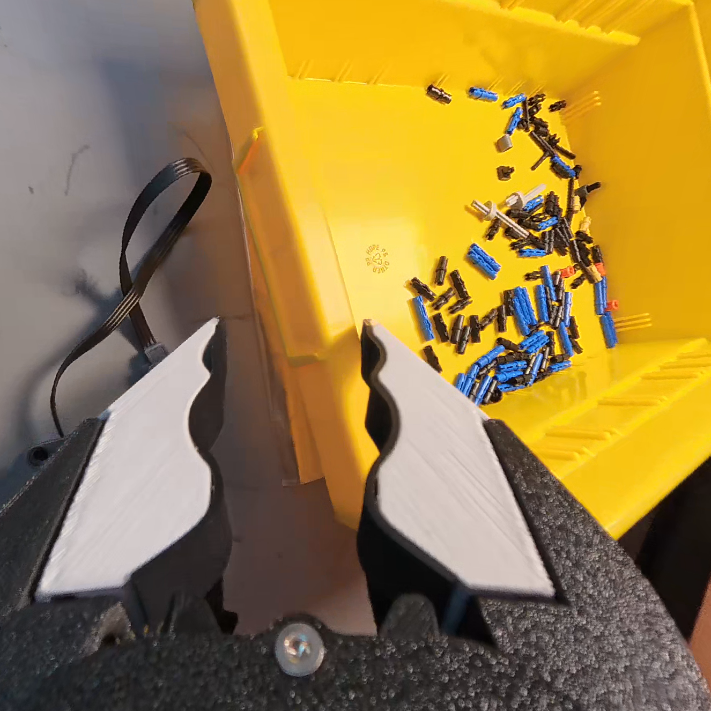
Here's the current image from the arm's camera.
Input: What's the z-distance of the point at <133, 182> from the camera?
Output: 0.162 m
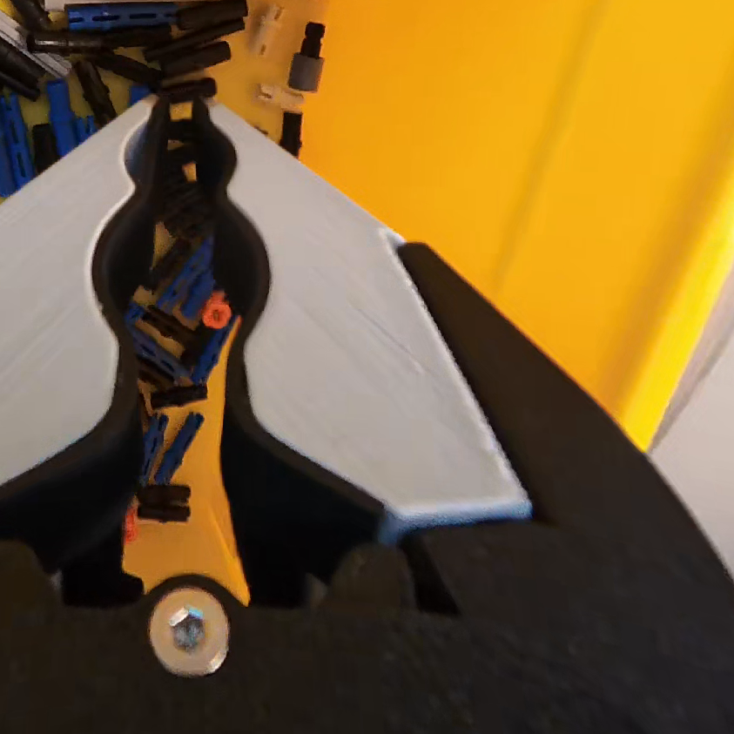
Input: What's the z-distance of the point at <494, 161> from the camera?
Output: 0.115 m
